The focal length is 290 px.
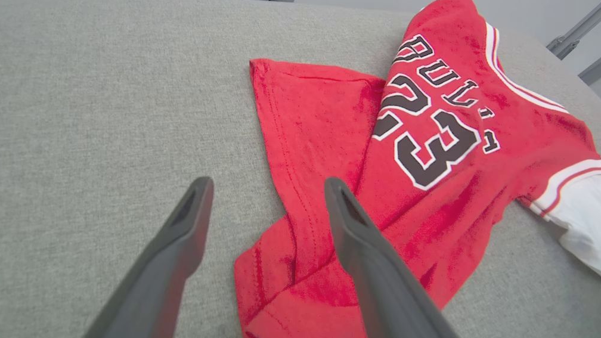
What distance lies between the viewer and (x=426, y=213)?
0.201m

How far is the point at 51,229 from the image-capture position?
0.149 meters

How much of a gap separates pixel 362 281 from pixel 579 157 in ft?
1.168

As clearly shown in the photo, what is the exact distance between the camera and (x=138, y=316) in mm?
56

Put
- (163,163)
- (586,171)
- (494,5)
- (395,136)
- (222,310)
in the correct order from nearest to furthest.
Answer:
(222,310)
(163,163)
(395,136)
(586,171)
(494,5)

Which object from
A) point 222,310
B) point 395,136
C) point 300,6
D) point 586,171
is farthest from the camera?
point 300,6

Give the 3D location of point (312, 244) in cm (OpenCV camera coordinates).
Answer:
(0.7, 4.6, 17.7)

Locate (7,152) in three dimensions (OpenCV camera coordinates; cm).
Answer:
(-18.3, -1.0, 16.3)

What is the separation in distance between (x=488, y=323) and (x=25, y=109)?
1.142ft

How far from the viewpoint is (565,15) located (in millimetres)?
888

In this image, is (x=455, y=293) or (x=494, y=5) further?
(x=494, y=5)

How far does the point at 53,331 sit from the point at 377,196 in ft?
0.643

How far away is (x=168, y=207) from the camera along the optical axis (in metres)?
0.173

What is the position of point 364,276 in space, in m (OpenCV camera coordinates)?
(0.016, 0.027, 0.074)

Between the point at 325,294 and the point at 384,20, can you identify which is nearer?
the point at 325,294

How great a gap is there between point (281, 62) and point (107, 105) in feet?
0.473

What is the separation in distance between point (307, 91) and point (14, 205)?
215 millimetres

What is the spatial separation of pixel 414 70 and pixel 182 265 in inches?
10.34

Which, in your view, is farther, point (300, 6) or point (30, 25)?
point (300, 6)

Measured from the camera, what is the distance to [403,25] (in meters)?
0.382

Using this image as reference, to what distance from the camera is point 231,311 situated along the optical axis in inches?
6.22

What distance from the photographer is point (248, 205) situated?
0.189 m

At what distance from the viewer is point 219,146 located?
8.06 inches
